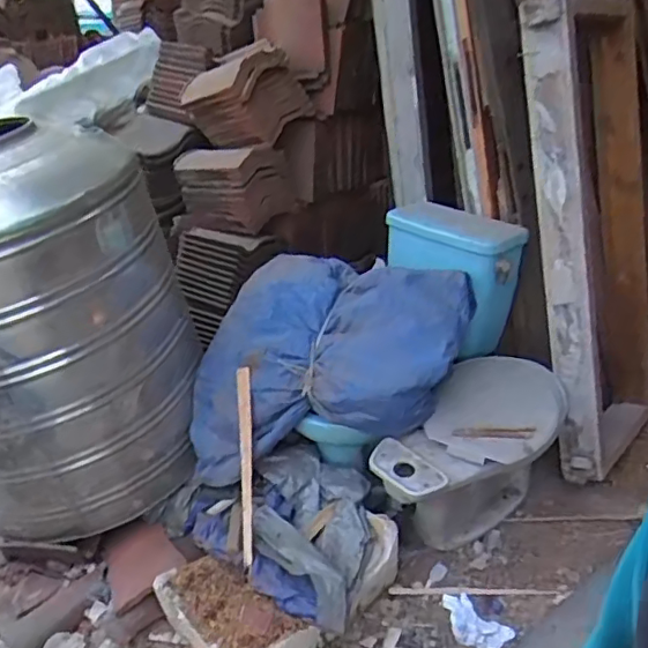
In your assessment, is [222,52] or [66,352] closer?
[66,352]

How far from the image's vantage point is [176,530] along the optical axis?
194.1cm

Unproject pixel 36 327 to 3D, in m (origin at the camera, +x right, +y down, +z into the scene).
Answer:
(-0.703, 0.009, 1.568)

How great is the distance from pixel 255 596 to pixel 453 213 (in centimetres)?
127.5

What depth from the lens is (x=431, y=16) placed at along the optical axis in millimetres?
1729

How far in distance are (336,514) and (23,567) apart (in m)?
0.967

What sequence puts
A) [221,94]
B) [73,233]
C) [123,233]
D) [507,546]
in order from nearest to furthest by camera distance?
[73,233] → [123,233] → [507,546] → [221,94]

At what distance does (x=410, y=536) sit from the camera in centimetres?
187.0

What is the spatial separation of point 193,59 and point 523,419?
5.809ft

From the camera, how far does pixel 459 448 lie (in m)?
1.621

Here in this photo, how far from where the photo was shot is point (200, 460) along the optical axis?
1895 millimetres

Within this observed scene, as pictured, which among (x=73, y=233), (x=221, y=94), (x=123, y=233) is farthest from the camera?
(x=221, y=94)

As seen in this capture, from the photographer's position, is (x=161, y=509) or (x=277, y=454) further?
(x=161, y=509)

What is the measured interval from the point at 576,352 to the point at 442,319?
1.479ft

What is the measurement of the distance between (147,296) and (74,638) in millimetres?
948

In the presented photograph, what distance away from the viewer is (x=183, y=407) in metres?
1.959

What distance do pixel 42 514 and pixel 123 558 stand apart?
272 millimetres

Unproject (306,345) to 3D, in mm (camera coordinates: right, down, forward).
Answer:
(-48, 61, 1769)

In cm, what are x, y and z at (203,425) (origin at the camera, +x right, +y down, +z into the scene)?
(-35.3, 29.9, 188.3)

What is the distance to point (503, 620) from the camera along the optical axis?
64.01 inches

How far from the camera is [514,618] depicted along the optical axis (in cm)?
163.6

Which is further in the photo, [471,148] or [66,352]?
[471,148]

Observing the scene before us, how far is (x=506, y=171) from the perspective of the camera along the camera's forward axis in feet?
6.649
